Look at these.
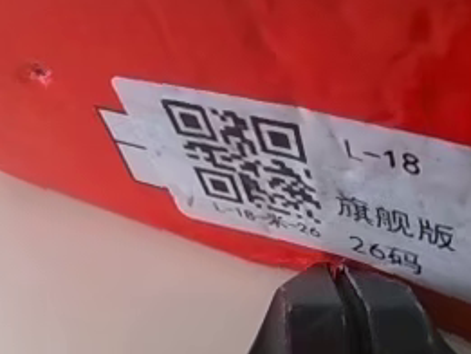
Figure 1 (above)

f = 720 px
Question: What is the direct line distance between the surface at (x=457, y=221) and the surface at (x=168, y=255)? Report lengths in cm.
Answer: I'd say 5.6 centimeters.

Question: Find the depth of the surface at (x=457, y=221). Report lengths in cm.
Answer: Close to 7.5 centimeters.

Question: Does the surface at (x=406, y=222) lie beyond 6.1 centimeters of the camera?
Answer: yes

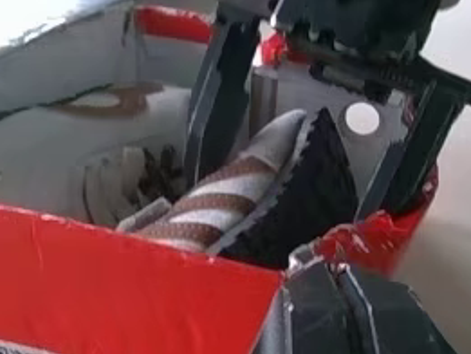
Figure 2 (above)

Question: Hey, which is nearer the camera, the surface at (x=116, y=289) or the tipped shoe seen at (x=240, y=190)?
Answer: The surface at (x=116, y=289) sits closer.

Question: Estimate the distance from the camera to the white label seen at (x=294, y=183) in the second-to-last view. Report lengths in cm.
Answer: Looks like 8.4 centimeters.

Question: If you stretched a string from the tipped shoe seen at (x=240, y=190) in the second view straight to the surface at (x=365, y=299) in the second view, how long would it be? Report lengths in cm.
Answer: Roughly 17.2 centimeters in a straight line.

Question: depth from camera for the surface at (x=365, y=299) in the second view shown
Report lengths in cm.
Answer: The surface at (x=365, y=299) in the second view shown sits about 7.7 centimeters away.

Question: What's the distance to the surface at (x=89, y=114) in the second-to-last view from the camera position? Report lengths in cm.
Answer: Around 9.4 centimeters.

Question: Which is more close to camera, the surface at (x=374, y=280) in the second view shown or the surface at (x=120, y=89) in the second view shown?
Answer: That would be the surface at (x=374, y=280) in the second view shown.

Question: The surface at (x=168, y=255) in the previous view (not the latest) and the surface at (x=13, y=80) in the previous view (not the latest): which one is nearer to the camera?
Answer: The surface at (x=13, y=80) in the previous view (not the latest) is the nearer one.

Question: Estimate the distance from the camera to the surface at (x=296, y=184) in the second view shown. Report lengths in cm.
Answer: Approximately 25.4 centimeters.

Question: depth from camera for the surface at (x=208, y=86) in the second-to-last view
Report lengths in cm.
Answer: 7.6 centimeters from the camera.

